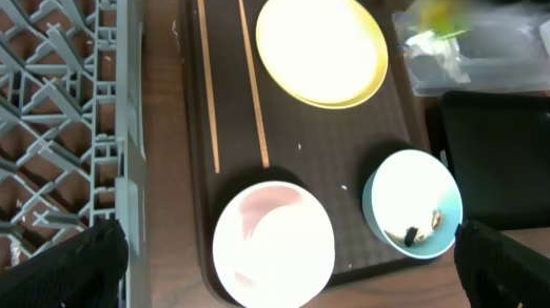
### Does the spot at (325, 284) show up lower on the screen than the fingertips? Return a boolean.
True.

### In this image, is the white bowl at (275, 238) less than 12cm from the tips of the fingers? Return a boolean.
False

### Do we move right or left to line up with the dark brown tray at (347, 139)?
Right.

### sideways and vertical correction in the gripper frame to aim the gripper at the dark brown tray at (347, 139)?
Right by 7cm, down by 14cm.

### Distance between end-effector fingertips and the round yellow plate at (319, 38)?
Roughly 40cm.

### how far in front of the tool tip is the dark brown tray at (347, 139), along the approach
Roughly 31cm.

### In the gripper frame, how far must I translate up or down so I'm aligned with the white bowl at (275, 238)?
Down by 20cm.

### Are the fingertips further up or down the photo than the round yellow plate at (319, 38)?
Down.

